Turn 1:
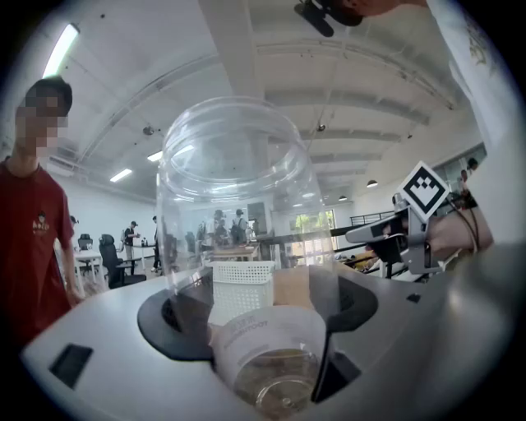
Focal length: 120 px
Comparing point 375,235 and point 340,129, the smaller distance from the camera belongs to point 375,235.
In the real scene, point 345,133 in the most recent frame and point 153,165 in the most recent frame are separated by 6.62 m, point to point.
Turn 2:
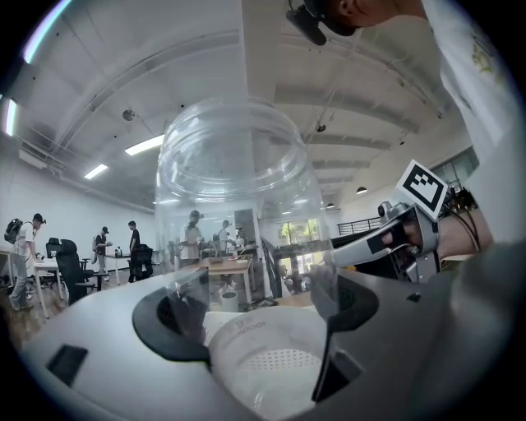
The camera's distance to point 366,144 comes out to 3.51 m.
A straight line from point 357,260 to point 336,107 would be 3.47 m long.
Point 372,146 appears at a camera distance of 3.52 m.
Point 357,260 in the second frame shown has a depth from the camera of 0.12 m.
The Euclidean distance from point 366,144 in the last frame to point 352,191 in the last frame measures 2.82 m.
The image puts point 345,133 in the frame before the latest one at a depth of 3.33 m.
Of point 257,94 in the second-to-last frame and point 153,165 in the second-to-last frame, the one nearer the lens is point 257,94 in the second-to-last frame.
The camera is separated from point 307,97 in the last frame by 1.97 m.
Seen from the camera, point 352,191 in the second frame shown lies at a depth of 5.68 m.
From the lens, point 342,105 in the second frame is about 2.03 m away.
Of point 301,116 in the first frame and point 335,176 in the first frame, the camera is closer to point 301,116 in the first frame.
